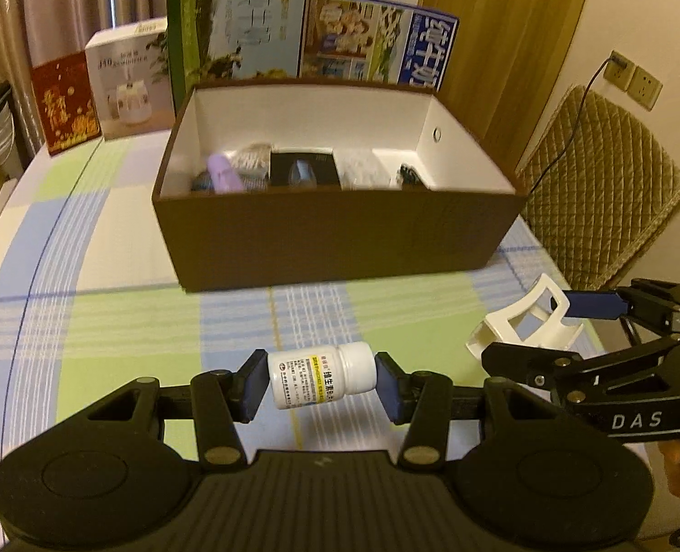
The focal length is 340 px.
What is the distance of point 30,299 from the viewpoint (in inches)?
10.32

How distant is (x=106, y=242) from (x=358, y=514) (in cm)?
40.2

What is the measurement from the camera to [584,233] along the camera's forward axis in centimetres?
69.8

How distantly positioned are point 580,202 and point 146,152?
954 mm

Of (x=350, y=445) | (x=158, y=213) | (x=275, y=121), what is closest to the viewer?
(x=158, y=213)

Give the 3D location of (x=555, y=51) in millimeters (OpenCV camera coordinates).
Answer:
(605, -613, 639)

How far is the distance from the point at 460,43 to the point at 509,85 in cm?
21.8

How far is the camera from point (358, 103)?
43.4 cm

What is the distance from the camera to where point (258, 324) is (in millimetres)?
305

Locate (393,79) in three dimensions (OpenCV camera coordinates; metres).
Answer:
(0.103, -0.363, 0.552)

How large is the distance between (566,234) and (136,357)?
0.947 m

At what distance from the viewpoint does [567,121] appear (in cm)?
67.9

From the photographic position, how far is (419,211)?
28.4 cm

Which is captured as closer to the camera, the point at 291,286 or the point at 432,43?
the point at 291,286

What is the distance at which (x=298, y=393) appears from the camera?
13.6cm

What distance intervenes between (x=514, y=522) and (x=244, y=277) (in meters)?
0.297

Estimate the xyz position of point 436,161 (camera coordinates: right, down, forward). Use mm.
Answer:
(142, -167, 466)

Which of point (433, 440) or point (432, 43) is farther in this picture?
point (432, 43)

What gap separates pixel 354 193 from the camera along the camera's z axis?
0.254 m

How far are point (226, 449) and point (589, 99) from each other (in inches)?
38.45

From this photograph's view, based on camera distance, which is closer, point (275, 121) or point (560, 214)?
point (275, 121)

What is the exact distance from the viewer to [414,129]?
486 mm

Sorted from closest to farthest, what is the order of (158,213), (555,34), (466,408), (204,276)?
(466,408), (158,213), (204,276), (555,34)
